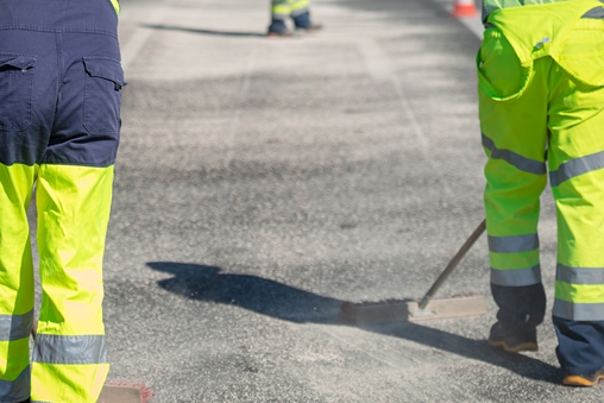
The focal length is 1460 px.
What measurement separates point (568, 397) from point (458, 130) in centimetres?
489

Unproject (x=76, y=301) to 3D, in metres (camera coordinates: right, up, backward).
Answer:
(-0.62, -0.28, -4.04)

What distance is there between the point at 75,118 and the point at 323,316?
2.03 m

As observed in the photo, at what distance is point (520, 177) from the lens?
5.15 m

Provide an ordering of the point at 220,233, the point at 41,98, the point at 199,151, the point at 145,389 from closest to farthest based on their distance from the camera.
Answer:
the point at 41,98 < the point at 145,389 < the point at 220,233 < the point at 199,151

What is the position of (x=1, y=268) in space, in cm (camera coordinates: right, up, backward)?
(-83, -19, -405)

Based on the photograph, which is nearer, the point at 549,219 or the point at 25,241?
the point at 25,241

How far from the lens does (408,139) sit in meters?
9.33

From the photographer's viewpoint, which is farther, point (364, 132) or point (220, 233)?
point (364, 132)

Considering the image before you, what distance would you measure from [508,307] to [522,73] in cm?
87

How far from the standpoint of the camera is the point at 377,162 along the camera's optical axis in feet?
28.6

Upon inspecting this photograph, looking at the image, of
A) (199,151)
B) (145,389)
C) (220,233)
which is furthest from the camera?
(199,151)

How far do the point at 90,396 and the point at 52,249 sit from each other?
0.43m

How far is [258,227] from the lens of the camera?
7.23m

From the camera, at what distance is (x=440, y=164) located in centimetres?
863

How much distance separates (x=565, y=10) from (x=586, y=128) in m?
0.41

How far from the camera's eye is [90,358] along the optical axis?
4.08 meters

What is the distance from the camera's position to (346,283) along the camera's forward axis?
627cm

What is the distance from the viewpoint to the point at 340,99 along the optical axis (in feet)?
35.6

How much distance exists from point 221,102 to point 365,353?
5.66 metres

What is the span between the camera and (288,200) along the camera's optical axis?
7803 millimetres

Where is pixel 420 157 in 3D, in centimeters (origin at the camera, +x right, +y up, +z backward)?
(71, 27, -882)
